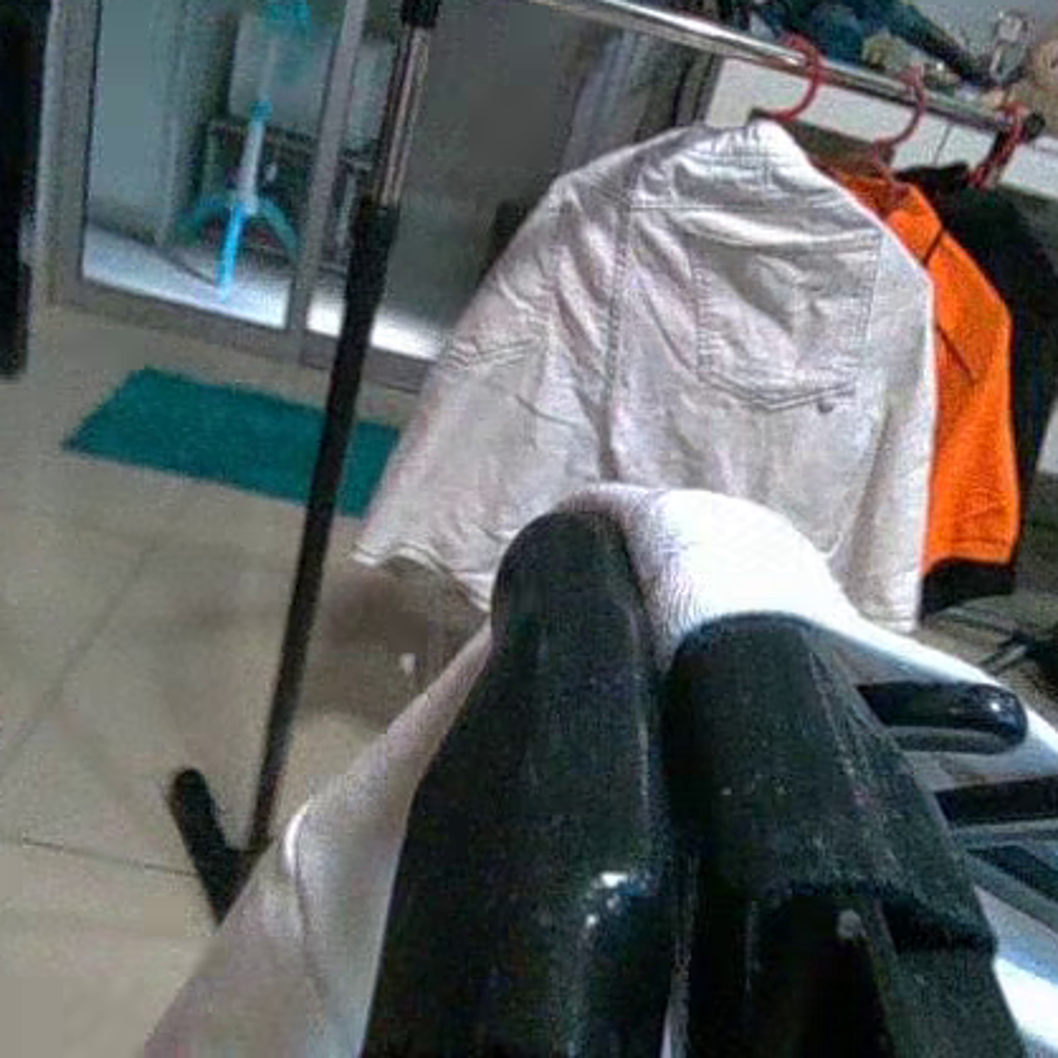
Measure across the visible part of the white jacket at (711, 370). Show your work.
Actual size ≈ 42.8 cm
Edge pixels: (439, 359), (935, 380)
Size in pixels = √((935 − 439)² + (380 − 359)²) = 496 px
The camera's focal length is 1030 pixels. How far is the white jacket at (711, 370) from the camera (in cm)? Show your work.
Distance from the camera = focal length × actual size ÷ size in pixels = 1030 × 42.8 ÷ 496 = 88.9 cm
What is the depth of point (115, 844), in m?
1.029
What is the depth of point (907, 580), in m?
0.877
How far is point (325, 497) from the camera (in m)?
0.772
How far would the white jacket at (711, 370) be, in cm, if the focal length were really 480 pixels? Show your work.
Distance from the camera = focal length × actual size ÷ size in pixels = 480 × 42.8 ÷ 496 = 41.4 cm
